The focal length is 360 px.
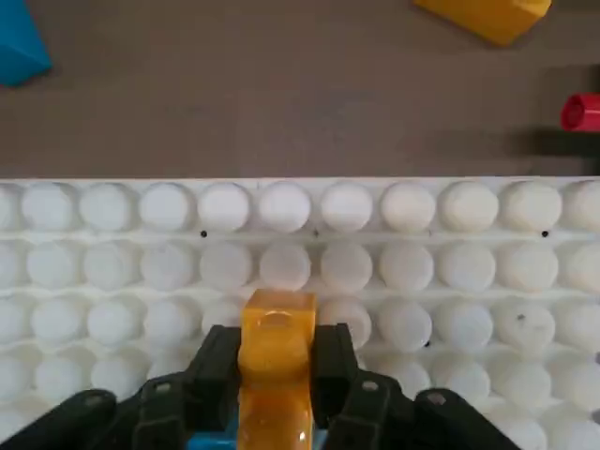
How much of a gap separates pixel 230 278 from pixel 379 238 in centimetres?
8.1

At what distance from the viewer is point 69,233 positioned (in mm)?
199

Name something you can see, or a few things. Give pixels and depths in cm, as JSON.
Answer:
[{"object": "white baseplate", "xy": [412, 266], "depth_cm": 18.5}, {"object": "yellow block", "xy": [277, 361], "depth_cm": 12.1}]

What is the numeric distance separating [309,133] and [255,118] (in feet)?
0.112

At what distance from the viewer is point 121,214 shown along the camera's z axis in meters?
0.189

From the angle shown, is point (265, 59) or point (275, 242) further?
point (265, 59)

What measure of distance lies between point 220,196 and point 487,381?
169 mm

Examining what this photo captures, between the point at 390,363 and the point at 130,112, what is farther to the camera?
the point at 130,112

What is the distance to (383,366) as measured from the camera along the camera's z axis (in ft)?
0.633

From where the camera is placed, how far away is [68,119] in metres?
0.223

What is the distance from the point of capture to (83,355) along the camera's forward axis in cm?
20.1

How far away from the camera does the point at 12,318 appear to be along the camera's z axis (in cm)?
19.9

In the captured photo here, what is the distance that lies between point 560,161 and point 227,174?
19.9cm

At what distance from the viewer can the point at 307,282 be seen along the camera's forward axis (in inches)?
7.60

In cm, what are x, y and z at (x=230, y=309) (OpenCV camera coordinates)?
(-3.8, 4.3, 19.1)

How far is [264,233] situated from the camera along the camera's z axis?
0.194 metres

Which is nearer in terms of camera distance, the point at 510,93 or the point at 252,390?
the point at 252,390

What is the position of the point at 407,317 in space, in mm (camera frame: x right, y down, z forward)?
(54, 46, 188)
